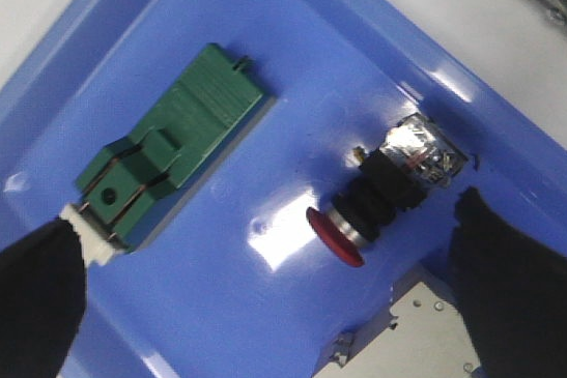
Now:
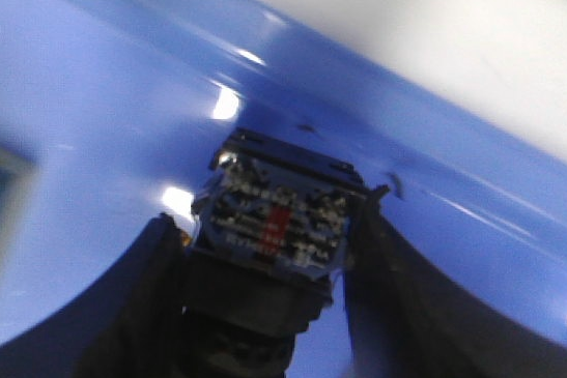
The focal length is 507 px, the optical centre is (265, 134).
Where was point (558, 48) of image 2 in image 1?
out of view
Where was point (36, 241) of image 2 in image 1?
[262, 139]
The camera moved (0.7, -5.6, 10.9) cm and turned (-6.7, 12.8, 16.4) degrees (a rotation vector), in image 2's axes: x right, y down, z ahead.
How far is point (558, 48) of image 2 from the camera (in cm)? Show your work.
In image 1: out of view, so can't triangulate
Estimated depth ≈ 15.6 cm
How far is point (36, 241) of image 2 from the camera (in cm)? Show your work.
In image 1: (262, 139)
Lens distortion: small
With the camera's turn undone = (262, 139) rotated by (6.7, -12.8, -16.4) degrees = (141, 97)
Parallax in y = 97 - 241 = -144 px
Pixels from centre = 97 - 134 = -37 px
Depth = (focal length * move down - pixels from centre * move ahead) / parallax = (507 * (-5.6) - (-37) * 10.9) / (-144) = (-2839.2 - (-403.3)) / (-144) = -2435.9 / (-144) = 16.9 cm
